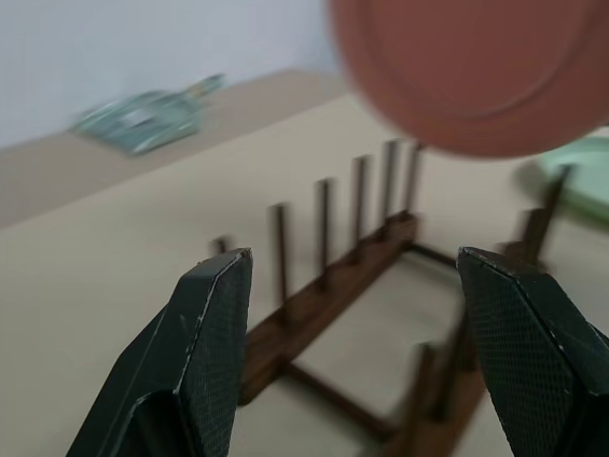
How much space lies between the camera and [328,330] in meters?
0.269

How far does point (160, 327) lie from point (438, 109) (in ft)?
0.737

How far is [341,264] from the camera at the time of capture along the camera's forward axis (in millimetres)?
298

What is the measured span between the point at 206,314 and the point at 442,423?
6.56 inches

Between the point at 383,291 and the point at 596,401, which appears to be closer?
the point at 596,401

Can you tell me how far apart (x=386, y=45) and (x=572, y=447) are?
23.6 centimetres

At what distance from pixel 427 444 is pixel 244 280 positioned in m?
0.140

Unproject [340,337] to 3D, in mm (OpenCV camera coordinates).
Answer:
(22, 68, 264)

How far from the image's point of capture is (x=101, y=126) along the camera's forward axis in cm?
55.6

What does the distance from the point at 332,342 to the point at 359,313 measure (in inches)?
1.26

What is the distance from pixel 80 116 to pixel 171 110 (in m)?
0.127

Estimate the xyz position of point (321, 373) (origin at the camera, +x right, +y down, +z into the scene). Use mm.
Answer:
(10, 81, 240)

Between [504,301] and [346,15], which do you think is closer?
[504,301]

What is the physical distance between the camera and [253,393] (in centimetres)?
22.5

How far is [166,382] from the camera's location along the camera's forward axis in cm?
6.1

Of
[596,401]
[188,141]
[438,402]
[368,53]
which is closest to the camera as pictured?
[596,401]

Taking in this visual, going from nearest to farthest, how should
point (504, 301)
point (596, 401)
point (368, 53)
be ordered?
point (596, 401) < point (504, 301) < point (368, 53)

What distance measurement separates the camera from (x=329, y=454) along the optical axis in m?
0.198

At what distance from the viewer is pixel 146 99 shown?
601mm

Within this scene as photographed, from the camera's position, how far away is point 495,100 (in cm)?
22.5

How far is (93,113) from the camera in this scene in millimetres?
584

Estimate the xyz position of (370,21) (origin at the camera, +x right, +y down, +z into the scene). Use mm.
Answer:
(39, -122, 250)
